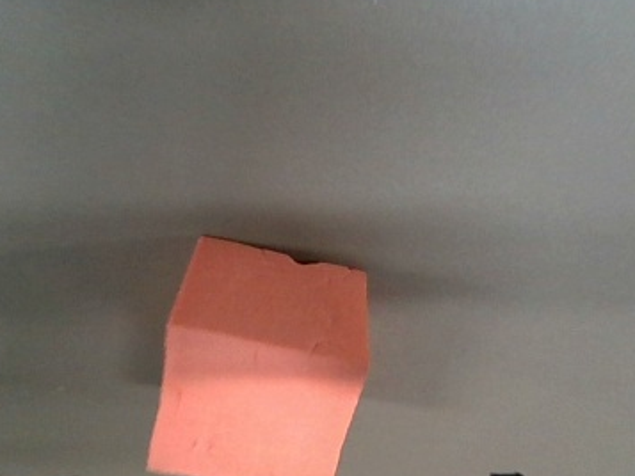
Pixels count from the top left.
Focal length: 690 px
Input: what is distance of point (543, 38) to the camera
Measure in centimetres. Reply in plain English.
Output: From where the picture was taken, point (543, 38) is about 22.1 centimetres away.
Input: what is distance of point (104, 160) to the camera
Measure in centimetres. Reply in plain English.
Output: From where the picture was taken, point (104, 160) is about 24.7 centimetres away.
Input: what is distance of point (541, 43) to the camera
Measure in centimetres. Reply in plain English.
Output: From where the picture was taken, point (541, 43) is about 22.2 centimetres away.
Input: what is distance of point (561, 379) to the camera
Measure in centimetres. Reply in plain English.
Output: From where the picture was taken, point (561, 379) is about 28.0 centimetres away.
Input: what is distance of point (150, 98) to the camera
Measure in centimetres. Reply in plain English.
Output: From where the picture was taken, point (150, 98) is about 23.7 centimetres away.
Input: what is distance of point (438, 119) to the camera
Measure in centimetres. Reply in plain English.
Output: From where the picture was taken, point (438, 119) is about 23.5 centimetres away.
